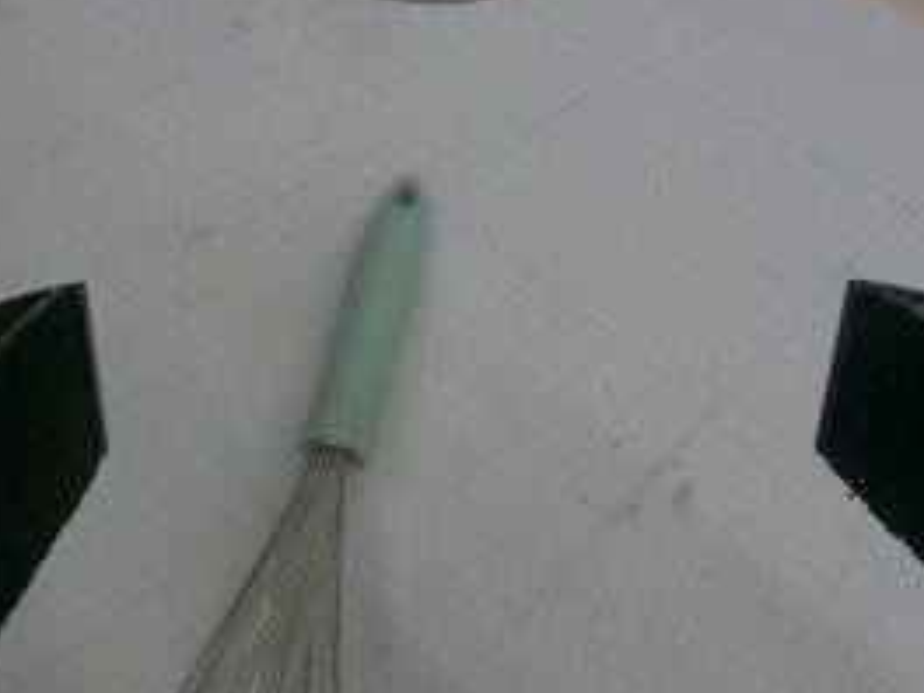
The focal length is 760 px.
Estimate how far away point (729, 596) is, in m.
0.212
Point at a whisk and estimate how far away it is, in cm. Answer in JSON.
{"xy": [267, 659], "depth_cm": 20.6}
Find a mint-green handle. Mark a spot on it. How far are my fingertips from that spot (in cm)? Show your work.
Where the fingertips would meet: at (437, 323), depth ≈ 11.2 cm
Mint-green handle: at (390, 253), depth ≈ 27.3 cm
Forward = object depth - fingertip depth = 27.3 - 11.2 = 16.1 cm
Right of the fingertips ≈ -0.4 cm
Down from the fingertips ≈ -1.6 cm
Straight-line distance = √(forward² + right² + down²) = √(16.1² + (-0.4)² + (-1.6)²) = 16.2 cm
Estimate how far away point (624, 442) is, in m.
0.242
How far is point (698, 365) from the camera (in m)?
0.258
